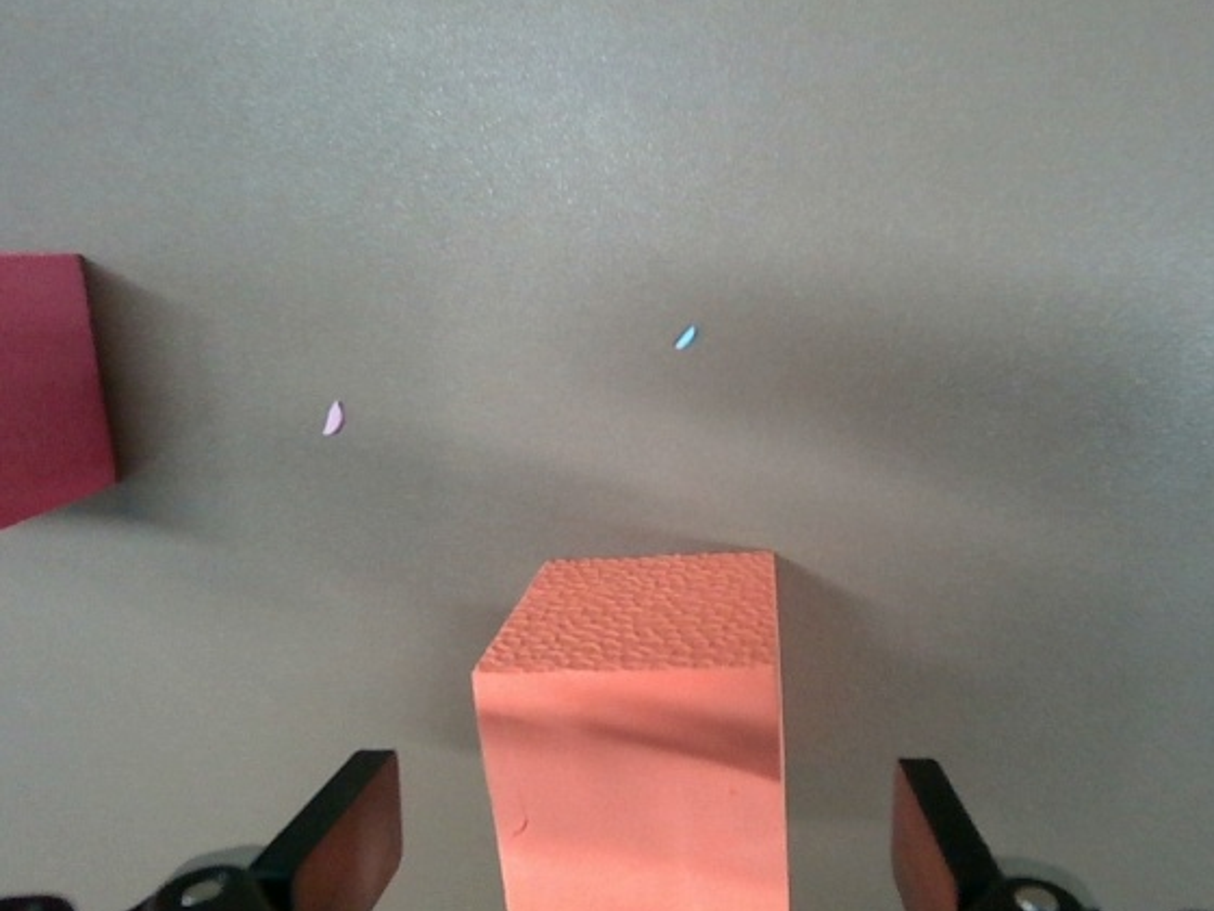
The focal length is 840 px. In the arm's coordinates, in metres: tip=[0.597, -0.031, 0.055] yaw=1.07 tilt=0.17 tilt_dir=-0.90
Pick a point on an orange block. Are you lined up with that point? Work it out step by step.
Orange block: pixel (631, 766)
Where the gripper would land: (648, 797)
Gap right in the image ≈ -0.004 m
Gap up in the image ≈ 0.007 m
Image right, in the arm's axes = (cos(yaw), sin(yaw)) = (cos(1.07), sin(1.07)) = (0.480, 0.877)
Image up, in the arm's axes = (-sin(yaw), cos(yaw)) = (-0.877, 0.480)
Move = gap right × image right + gap up × image up = -0.004 × (0.480, 0.877) + 0.007 × (-0.877, 0.480) = (-0.008, 0.000) m
New position = tip + move = (0.597, -0.031) + (-0.008, 0.000) = (0.589, -0.031) m
Distance to move = √((-0.008)² + 0.000²) = 0.008 m
Lined up (within 0.02 m)? 0.008 < 0.02, so yes
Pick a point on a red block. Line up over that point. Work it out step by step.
Red block: pixel (48, 389)
Where the gripper would land: (648, 797)
Gap right in the image ≈ -0.144 m
Gap up in the image ≈ 0.077 m
Image right, in the arm's axes = (cos(yaw), sin(yaw)) = (cos(1.07), sin(1.07)) = (0.480, 0.877)
Image up, in the arm's axes = (-sin(yaw), cos(yaw)) = (-0.877, 0.480)
Move = gap right × image right + gap up × image up = -0.144 × (0.480, 0.877) + 0.077 × (-0.877, 0.480) = (-0.137, -0.089) m
New position = tip + move = (0.597, -0.031) + (-0.137, -0.089) = (0.460, -0.120) m
Distance to move = √((-0.137)² + (-0.089)²) = 0.163 m
Lined up already (within 0.02 m)? 0.163 ≥ 0.02, so no
